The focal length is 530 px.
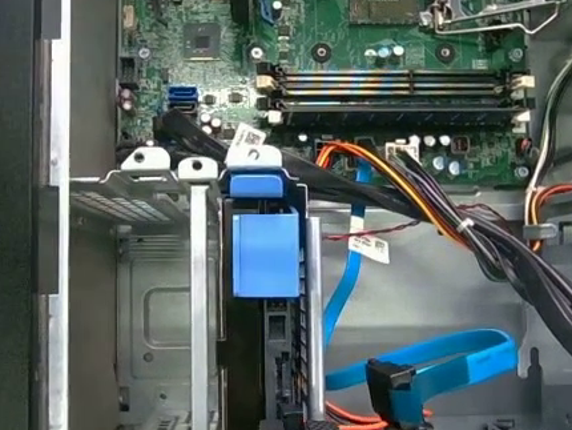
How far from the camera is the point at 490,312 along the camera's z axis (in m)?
0.329

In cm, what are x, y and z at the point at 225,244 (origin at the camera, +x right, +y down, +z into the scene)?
(-1.9, 0.9, 16.7)

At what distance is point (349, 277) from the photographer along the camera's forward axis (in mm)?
256

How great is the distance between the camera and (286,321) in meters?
0.169

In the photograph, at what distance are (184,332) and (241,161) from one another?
17.6cm

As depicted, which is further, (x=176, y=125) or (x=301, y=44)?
(x=301, y=44)

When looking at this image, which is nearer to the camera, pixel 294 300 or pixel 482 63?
pixel 294 300

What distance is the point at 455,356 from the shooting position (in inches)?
7.52

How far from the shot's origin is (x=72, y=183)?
16.5cm

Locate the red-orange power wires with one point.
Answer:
[371, 428]

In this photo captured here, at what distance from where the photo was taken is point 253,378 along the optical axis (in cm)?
16.6

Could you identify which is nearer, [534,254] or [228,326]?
[228,326]

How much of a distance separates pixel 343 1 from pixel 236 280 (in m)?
0.226

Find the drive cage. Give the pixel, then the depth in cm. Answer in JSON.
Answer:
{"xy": [152, 302], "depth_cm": 31.2}

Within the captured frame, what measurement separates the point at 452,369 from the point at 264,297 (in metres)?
0.073

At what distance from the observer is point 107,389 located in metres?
0.268

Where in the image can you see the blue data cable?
(425, 357)

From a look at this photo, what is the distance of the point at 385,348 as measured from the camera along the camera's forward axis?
0.323 metres

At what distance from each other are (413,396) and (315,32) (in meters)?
0.226

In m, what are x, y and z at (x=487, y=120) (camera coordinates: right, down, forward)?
(0.114, -0.053, 0.308)
